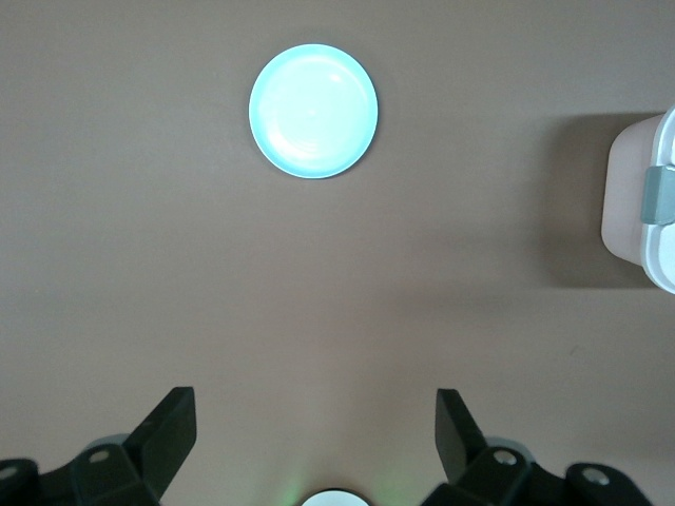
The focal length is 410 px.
Input: How far does the camera sit from the empty light-blue plate near (313, 111)? No need to be exact.
Output: 0.60 m.
Input: Measure how far the empty light-blue plate near (313, 111) and the box near (641, 200) are from each other. No need to be exact.
Output: 0.44 m.
Input: Depth estimate for the box near (641, 200), please. No need to be exact.
Output: 0.49 m.
Input: how far away is point (386, 198) from the camera in this shot
No need to be exact.
Output: 0.62 m.
